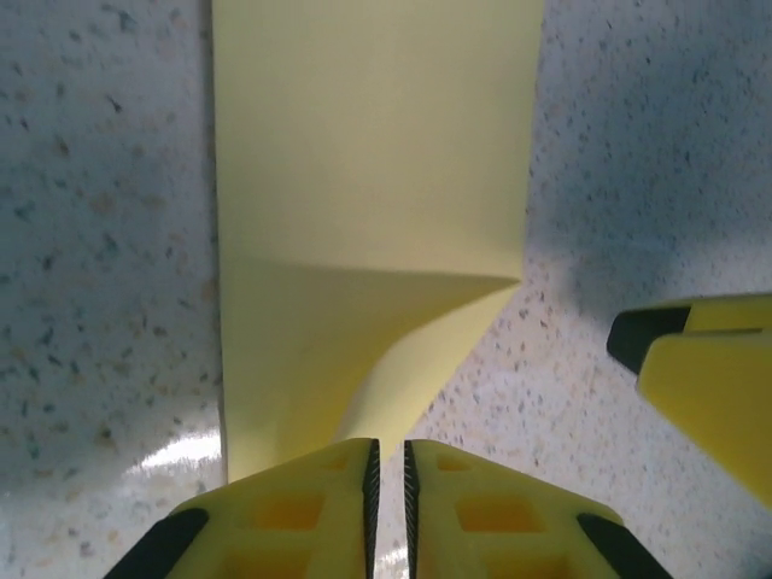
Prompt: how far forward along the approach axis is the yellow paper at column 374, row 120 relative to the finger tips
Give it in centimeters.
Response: 5.7 centimeters

